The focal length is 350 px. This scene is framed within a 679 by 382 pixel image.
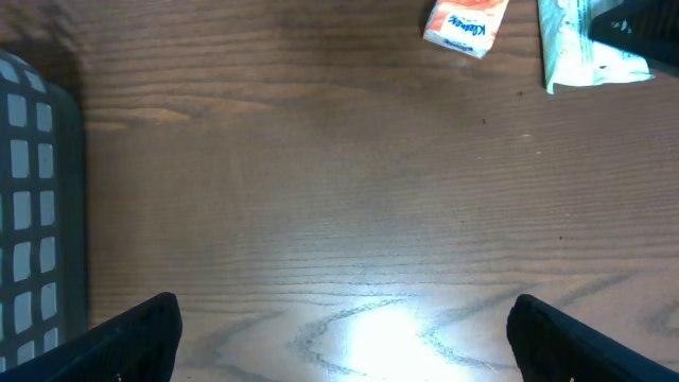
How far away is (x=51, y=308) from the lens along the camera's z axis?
0.272 m

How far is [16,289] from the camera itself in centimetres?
23.7

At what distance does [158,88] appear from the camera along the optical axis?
315 mm

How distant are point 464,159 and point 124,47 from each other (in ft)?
1.069

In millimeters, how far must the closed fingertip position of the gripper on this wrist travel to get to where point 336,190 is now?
216

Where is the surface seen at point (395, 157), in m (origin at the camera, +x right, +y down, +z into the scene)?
(0.046, -0.030, 0.304)

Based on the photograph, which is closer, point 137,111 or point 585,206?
point 585,206

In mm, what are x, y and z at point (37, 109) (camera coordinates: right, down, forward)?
(-232, -63, 259)

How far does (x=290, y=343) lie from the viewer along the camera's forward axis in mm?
316

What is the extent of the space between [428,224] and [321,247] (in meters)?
0.097

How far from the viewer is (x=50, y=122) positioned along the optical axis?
0.891 feet

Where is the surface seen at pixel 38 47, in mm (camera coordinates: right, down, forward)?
(-286, -136, 321)

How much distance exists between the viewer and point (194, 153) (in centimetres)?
31.5

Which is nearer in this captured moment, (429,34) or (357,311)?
(429,34)

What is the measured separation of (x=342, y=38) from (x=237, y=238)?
20.2 centimetres

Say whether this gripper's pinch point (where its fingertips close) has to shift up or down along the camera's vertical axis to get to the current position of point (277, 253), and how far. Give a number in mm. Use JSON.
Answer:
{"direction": "down", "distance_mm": 22}

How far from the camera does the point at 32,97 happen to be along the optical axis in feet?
0.838

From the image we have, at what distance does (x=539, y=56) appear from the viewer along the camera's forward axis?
11.55 inches

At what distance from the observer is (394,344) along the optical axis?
310mm

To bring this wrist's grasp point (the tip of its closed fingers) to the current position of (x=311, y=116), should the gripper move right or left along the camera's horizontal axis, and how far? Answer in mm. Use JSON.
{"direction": "left", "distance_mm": 27}

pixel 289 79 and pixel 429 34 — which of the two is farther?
pixel 289 79

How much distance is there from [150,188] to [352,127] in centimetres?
19.6

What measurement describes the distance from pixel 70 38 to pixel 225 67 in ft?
0.498

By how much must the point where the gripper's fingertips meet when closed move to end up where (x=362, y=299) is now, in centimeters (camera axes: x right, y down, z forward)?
(1.9, 6.3, 21.5)
